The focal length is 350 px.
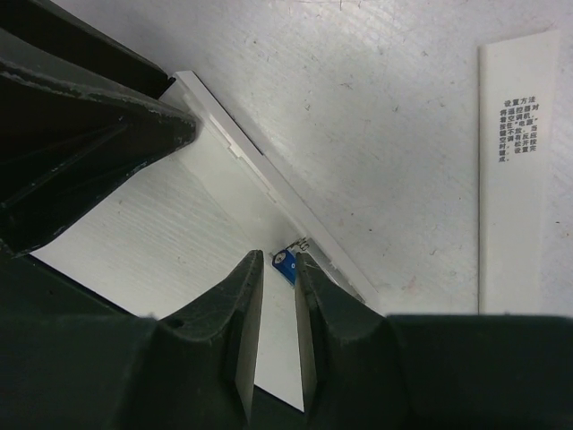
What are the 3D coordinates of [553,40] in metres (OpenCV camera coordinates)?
(0.105, -0.068, 0.136)

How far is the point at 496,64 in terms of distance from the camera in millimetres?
142

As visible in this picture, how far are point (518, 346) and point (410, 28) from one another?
14.8 cm

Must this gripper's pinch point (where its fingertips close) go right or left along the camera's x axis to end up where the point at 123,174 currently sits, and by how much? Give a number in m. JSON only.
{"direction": "left", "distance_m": 0.058}

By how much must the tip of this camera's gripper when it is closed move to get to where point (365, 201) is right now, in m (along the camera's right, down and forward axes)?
(0.044, -0.025, 0.029)

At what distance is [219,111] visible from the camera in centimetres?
16.0

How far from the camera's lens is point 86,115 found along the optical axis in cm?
10.6

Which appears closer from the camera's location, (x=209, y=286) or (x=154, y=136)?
(x=154, y=136)

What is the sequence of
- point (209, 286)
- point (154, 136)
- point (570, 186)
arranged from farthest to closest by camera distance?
point (209, 286)
point (570, 186)
point (154, 136)

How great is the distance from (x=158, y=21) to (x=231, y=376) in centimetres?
15.8

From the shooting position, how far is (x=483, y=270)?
181 mm

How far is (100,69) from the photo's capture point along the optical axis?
0.130m

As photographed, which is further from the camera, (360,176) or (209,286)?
(209,286)

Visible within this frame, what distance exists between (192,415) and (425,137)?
0.151 meters

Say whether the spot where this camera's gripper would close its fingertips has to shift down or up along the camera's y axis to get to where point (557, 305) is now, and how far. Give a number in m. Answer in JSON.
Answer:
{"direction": "down", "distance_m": 0.031}

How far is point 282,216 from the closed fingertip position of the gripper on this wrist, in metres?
0.025

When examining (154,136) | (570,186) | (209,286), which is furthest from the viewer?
(209,286)

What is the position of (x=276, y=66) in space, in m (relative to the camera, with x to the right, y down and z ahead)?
(-0.004, -0.067, 0.159)

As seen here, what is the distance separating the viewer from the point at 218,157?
0.533ft

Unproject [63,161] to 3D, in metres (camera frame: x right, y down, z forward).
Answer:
(-0.069, -0.016, 0.108)

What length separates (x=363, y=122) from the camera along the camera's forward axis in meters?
0.164

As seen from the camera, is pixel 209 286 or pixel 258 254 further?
pixel 209 286

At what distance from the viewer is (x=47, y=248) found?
21.9cm

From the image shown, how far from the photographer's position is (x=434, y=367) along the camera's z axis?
1.22 inches

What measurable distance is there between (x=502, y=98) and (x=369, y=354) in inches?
5.91

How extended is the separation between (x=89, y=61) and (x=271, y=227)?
99mm

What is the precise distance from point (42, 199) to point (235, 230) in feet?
0.323
